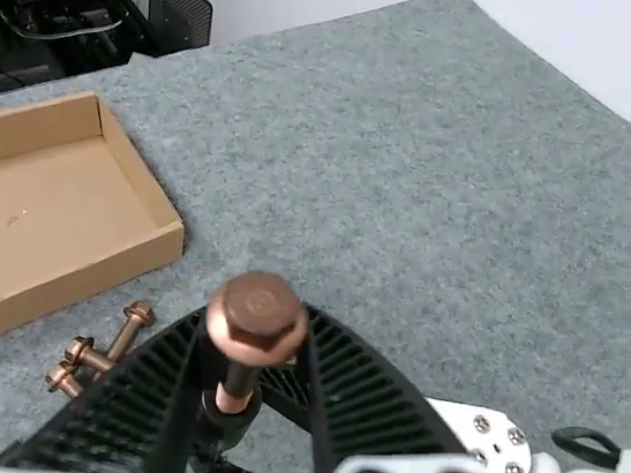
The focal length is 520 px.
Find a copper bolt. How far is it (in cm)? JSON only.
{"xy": [80, 353], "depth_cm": 33.5}
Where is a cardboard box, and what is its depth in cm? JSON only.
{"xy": [34, 209], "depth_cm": 42.1}
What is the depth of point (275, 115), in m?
0.515
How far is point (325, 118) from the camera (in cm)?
51.9
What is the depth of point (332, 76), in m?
0.562
